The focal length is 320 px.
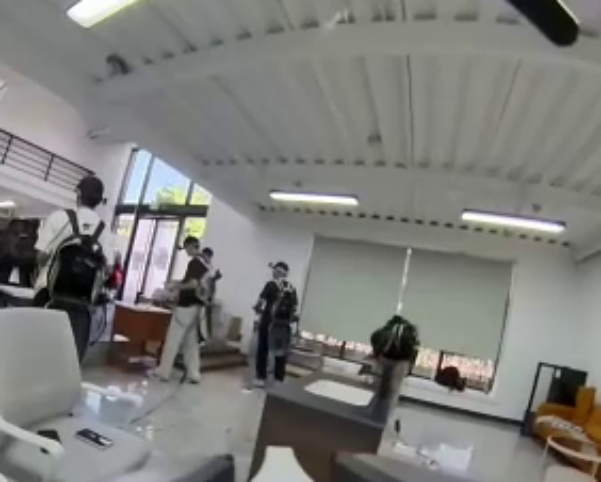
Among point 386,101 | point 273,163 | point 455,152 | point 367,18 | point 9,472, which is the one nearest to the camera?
point 9,472

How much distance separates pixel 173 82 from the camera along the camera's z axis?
2.406 meters

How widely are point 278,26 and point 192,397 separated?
10.561 ft

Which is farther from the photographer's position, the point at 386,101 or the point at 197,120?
the point at 197,120

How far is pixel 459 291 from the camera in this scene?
14.048 feet

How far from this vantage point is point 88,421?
0.991 metres

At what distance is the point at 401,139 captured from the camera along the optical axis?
10.048 ft

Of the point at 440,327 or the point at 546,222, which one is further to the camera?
the point at 440,327

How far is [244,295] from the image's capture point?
16.005 feet

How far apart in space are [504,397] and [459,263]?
2001 mm

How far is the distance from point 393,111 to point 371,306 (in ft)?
8.925

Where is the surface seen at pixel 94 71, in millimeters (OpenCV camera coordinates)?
(-1854, -1659, 2588)

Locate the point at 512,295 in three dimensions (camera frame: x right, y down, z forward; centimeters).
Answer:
(293.7, 65.1, 401.3)

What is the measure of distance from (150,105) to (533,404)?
606.5 centimetres

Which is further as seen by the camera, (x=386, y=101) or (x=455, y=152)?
(x=455, y=152)

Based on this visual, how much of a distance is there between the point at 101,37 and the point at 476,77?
2785 millimetres

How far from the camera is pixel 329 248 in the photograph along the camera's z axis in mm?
4829

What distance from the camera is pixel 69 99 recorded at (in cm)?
254.4

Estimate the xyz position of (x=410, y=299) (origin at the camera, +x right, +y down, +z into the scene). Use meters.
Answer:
(1.580, 0.806, 4.458)

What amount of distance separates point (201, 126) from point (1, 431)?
3.353 m

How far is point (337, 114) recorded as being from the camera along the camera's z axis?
2874mm

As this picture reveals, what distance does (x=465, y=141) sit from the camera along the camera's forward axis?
2.824 metres

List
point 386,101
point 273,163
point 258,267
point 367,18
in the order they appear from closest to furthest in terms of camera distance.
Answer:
point 367,18
point 386,101
point 273,163
point 258,267
